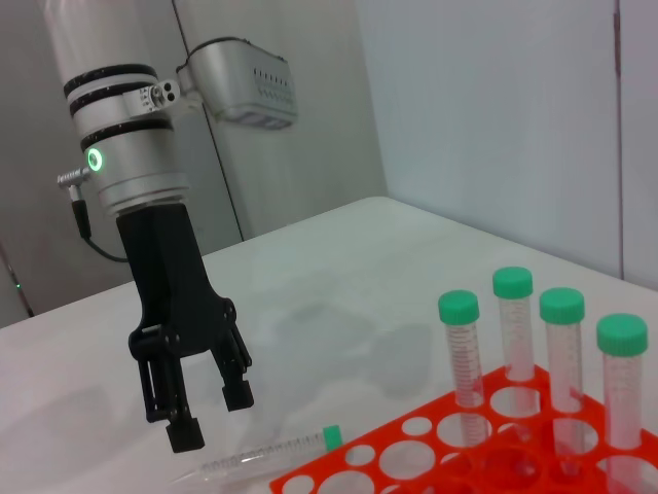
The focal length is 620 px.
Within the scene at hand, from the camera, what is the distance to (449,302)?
1.089 feet

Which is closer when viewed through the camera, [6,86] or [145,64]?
[145,64]

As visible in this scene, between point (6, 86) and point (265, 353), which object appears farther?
point (6, 86)

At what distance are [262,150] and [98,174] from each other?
51.35 inches

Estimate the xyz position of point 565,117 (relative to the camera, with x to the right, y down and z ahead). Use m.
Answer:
(0.212, -0.121, 0.579)

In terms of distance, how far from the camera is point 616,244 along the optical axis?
58.3 cm

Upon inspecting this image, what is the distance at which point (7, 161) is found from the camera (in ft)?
6.504

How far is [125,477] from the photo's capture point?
46.0cm

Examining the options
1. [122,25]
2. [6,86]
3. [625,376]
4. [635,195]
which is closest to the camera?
[625,376]

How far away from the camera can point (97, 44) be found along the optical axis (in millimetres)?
361

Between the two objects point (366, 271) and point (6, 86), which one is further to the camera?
point (6, 86)

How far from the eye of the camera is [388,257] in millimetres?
740

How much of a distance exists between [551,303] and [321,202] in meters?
1.107

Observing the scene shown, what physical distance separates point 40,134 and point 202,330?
1842mm

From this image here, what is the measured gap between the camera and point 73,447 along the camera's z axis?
1.657ft

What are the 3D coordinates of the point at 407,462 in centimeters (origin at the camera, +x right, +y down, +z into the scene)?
(4.8, 14.2, 41.6)

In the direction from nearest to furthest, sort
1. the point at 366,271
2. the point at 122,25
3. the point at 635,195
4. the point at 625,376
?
the point at 625,376
the point at 122,25
the point at 635,195
the point at 366,271

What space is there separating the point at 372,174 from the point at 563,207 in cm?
52.6

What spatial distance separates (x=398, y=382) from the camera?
50.8 cm

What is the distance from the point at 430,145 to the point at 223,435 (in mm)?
475

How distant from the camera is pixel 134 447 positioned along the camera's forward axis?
1.612 ft

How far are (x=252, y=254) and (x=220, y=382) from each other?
29.1cm

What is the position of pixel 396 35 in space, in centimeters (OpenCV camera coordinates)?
(7.6, -26.8, 78.6)
